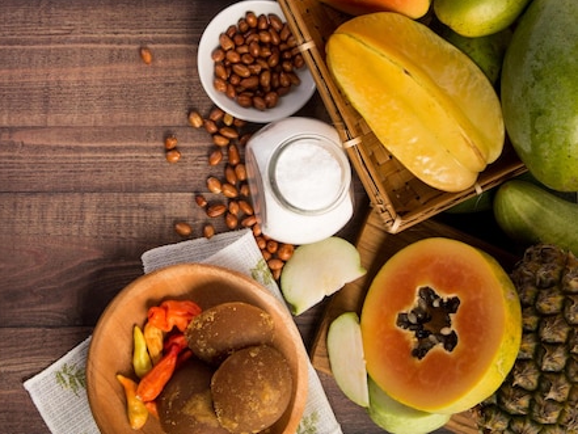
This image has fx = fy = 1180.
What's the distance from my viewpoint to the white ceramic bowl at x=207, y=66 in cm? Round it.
94 centimetres

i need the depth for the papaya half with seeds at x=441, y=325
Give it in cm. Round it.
86 centimetres

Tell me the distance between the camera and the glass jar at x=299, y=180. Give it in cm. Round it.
86 centimetres

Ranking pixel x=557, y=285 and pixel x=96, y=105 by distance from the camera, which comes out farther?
pixel x=96, y=105

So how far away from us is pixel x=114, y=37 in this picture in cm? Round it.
96 centimetres

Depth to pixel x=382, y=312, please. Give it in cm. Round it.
88 centimetres

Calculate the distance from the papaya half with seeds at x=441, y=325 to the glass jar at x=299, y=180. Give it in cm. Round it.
15 centimetres

